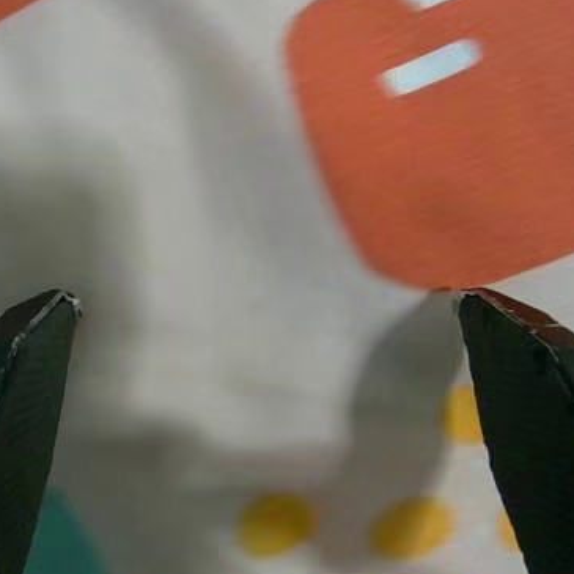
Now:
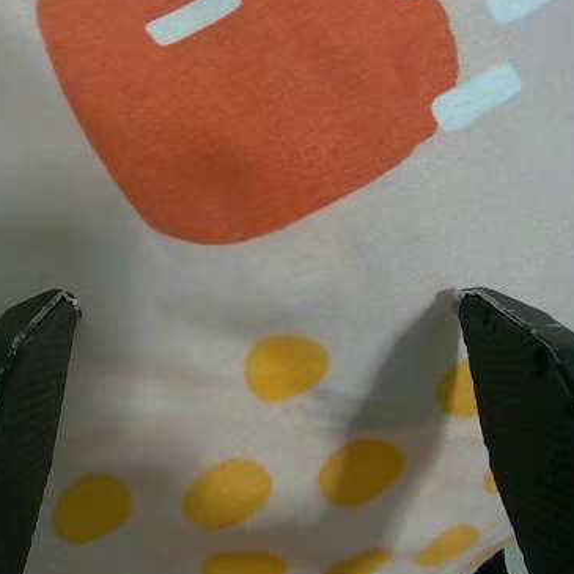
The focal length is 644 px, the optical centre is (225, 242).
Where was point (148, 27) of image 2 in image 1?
[385, 75]
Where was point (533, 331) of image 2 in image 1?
on the gripper
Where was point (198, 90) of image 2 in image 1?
[428, 141]
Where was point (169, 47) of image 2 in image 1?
[403, 97]
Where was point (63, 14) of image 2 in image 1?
[303, 56]
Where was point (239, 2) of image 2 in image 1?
[474, 59]
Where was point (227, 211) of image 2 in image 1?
[441, 261]
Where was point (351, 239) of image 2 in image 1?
[558, 299]
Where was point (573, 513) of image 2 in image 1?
on the gripper
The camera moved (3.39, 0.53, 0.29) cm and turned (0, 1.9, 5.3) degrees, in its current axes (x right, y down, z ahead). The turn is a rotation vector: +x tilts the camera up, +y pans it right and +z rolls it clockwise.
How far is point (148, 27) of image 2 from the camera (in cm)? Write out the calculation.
Same point in image 1: (385, 75)
Lens distortion: small
With the camera's turn undone = (385, 75) rotated by (0, -1.9, -5.3) degrees = (347, 63)
Parallax in x = 347 - 148 = 199 px
Pixels from centre = 347 - 225 = 122 px
Depth = (focal length · move right - pixels from centre · move ahead) / parallax = (644 · 3.39 - 122 · 0.29) / 199 = (2183.16 - 35.38) / 199 = 2147.78 / 199 = 10.8 cm
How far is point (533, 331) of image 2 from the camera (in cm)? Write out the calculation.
Same point in image 1: it moves with the camera, so can't triangulate
Estimated depth ≈ 8.7 cm
